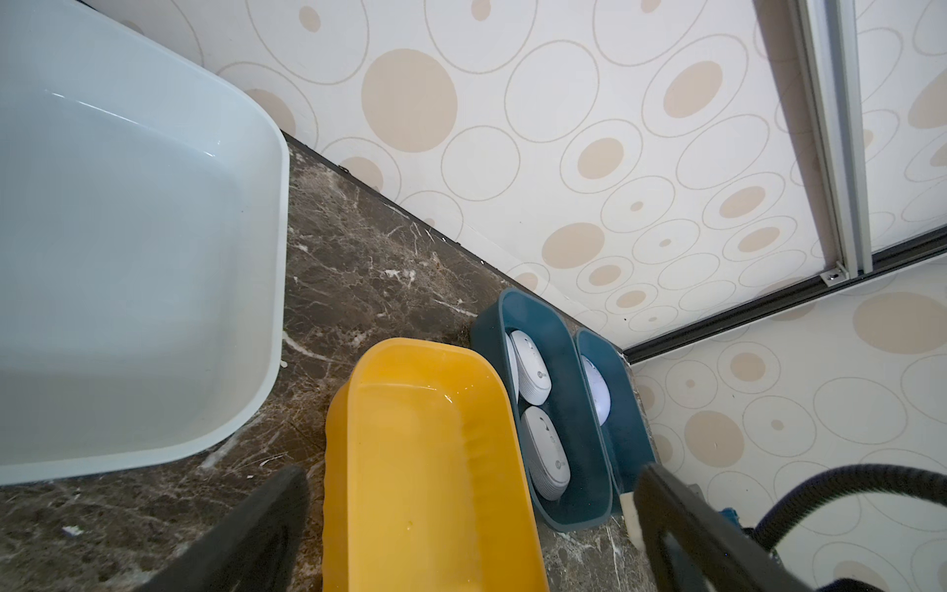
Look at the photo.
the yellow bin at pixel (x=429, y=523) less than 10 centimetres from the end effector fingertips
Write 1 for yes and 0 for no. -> 0
